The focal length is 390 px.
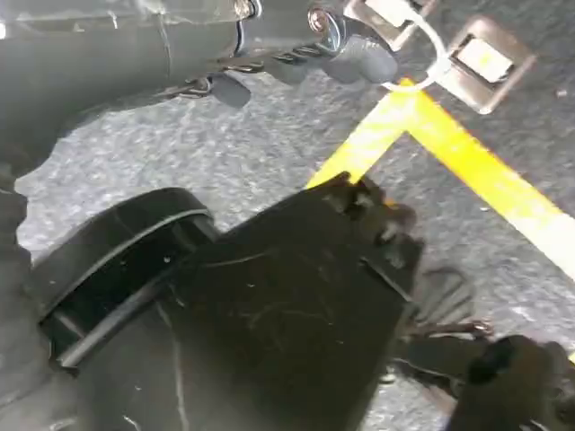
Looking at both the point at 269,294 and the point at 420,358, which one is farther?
the point at 420,358

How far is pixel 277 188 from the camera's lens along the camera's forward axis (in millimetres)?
765

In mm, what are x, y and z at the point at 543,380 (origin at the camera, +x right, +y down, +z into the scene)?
(173, 112, 249)

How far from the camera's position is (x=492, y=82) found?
2.093 ft

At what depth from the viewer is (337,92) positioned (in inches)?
28.60

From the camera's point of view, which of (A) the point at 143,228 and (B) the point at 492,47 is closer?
(A) the point at 143,228

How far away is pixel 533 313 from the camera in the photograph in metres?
0.656

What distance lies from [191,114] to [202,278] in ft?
2.364

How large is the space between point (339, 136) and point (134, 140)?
1.484 feet

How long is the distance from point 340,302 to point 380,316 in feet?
0.091

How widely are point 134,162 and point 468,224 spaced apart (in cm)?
69.2

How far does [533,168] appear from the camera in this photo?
0.631 metres

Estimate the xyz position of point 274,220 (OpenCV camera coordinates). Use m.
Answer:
(-0.007, 0.003, 0.213)

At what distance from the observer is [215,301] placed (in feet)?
0.532

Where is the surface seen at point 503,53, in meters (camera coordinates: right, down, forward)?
(0.365, -0.275, 0.629)

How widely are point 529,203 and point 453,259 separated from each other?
161 millimetres

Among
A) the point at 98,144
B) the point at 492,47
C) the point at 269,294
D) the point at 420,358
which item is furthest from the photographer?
the point at 98,144

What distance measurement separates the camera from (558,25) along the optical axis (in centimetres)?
60.5

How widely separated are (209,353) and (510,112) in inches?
26.61

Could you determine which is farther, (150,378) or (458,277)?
(458,277)

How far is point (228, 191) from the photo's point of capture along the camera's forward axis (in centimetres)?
79.4

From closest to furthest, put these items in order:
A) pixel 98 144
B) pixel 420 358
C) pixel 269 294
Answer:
pixel 269 294 < pixel 420 358 < pixel 98 144

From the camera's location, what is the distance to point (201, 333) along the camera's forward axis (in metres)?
0.152
